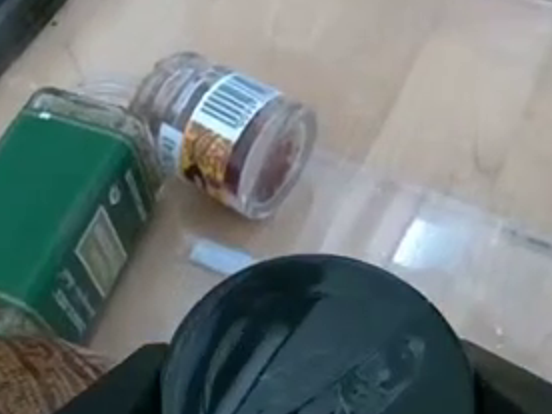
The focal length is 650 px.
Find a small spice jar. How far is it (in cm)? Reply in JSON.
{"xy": [231, 131], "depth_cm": 19.3}
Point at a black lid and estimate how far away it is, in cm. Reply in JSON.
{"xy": [321, 381], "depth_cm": 8.1}
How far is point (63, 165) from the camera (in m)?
0.185
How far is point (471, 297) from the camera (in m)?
0.198
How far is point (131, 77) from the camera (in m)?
0.241
